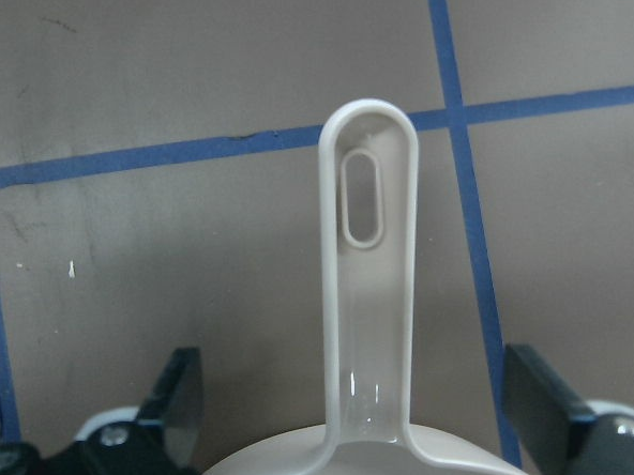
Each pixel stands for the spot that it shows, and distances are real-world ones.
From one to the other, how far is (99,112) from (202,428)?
0.160 meters

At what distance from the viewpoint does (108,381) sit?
23.8 centimetres

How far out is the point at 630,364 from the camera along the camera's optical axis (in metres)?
0.266

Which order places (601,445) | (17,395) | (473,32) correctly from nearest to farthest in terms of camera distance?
(601,445), (17,395), (473,32)

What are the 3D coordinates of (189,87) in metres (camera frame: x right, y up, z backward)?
(-0.063, 0.074, -0.244)

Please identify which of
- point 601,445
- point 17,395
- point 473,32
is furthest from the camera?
point 473,32

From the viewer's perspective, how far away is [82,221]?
23.8cm

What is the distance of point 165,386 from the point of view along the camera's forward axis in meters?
0.119

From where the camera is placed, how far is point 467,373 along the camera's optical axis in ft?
0.841

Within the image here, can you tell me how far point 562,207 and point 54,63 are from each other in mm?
265

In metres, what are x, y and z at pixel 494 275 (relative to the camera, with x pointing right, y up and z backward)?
(0.091, -0.020, -0.259)

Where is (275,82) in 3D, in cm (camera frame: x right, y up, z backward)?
(-2.1, 7.7, -24.8)

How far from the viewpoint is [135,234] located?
0.240m

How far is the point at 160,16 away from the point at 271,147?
84mm

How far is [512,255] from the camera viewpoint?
26.0 centimetres

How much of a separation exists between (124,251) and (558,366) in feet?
0.745

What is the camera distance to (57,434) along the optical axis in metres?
0.235

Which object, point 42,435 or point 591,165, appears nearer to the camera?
point 42,435

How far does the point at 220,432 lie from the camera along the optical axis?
0.243m

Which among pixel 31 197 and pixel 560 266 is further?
pixel 560 266

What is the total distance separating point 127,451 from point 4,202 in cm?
18.9

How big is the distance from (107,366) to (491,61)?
0.806ft

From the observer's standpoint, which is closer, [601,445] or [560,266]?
[601,445]
